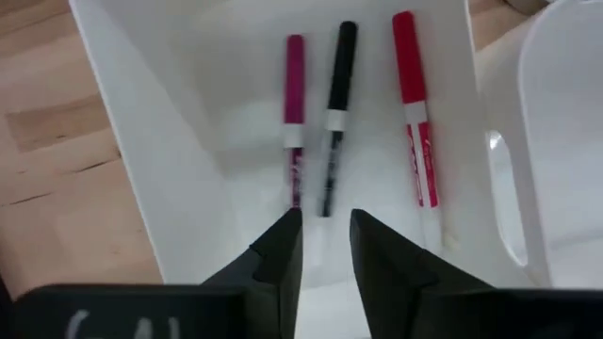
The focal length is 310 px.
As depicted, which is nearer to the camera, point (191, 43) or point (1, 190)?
point (191, 43)

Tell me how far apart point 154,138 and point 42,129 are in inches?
4.62

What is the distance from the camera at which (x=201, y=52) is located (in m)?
0.175

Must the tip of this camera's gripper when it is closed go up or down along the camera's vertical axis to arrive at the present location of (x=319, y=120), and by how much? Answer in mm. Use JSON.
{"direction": "up", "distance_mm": 50}

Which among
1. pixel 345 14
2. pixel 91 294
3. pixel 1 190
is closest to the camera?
pixel 91 294

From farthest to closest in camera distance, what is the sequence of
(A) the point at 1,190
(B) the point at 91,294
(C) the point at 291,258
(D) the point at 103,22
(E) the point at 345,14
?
1. (A) the point at 1,190
2. (E) the point at 345,14
3. (D) the point at 103,22
4. (C) the point at 291,258
5. (B) the point at 91,294

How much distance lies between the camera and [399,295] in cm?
6.6

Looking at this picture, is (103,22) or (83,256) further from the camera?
(83,256)

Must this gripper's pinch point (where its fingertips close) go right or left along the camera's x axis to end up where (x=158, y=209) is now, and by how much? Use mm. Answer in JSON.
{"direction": "left", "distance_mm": 68}

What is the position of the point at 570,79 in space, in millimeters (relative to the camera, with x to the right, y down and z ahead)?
(151, -52, 171)

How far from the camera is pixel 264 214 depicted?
0.189 metres

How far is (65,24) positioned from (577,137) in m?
0.308

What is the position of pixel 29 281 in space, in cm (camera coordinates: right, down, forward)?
(-18.8, 7.5, 20.7)

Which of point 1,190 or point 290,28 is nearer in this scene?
point 290,28

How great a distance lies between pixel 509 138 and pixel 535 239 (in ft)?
0.130

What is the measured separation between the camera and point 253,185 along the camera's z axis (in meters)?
0.188

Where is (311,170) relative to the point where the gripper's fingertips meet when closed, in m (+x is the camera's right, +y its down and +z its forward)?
(-0.006, -0.020, 0.076)

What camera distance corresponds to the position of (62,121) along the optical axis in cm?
18.8

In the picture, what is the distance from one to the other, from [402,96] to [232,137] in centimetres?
10.2

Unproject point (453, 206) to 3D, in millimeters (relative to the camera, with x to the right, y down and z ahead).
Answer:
(84, 20, 171)

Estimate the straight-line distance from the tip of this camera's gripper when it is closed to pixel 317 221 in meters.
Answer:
0.082

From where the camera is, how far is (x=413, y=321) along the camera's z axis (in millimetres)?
61

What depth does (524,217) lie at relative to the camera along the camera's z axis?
12.0 cm

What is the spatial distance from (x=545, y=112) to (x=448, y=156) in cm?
6.8

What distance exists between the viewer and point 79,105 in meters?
0.186

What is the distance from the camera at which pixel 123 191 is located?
0.638ft
